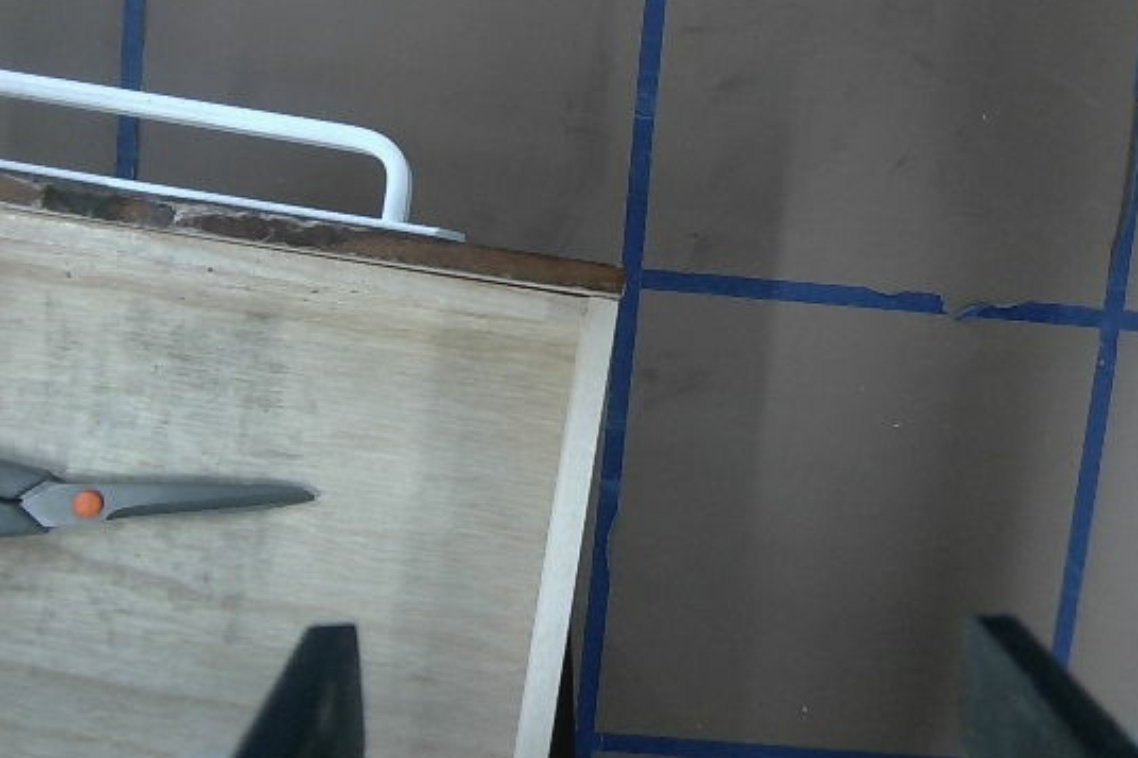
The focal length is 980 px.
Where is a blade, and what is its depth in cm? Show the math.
Location: (54, 502)
Opposite edges: (22, 506), (288, 482)
Span in pixels = √((288 − 22)² + (506 − 482)²) = 267 px
Physical span ≈ 9.0 cm
Distance from the camera = focal length × physical span ÷ span in pixels = 980 × 9.0 ÷ 267 = 33.0 cm
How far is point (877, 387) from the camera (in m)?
0.488
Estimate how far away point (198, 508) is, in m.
0.345
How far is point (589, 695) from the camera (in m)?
0.501
